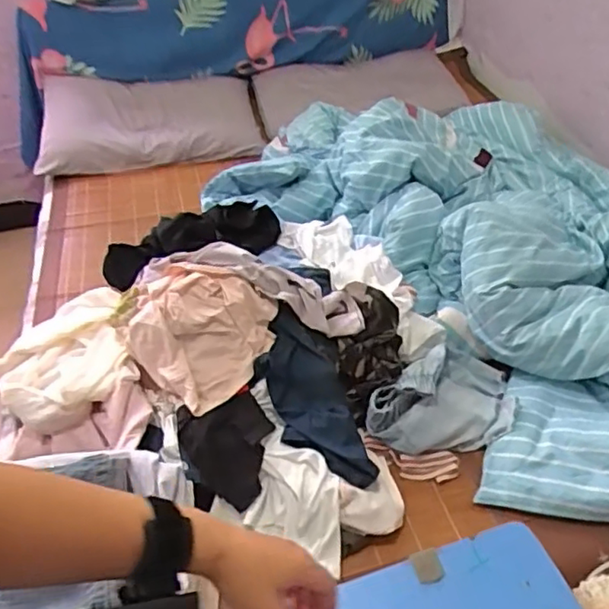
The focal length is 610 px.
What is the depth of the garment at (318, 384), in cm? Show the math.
Edge pixels: (285, 302), (344, 480)
Actual span ≈ 31.8 cm
Span in pixels = √((344 − 285)² + (480 − 302)²) = 188 px
Distance = focal length × actual span ÷ span in pixels = 610 × 31.8 ÷ 188 = 103.2 cm
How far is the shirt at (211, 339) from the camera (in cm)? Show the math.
Edge pixels: (137, 287), (253, 368)
Actual span ≈ 25.3 cm
Span in pixels = √((253 − 137)² + (368 − 287)²) = 141 px
Distance = focal length × actual span ÷ span in pixels = 610 × 25.3 ÷ 141 = 109.5 cm
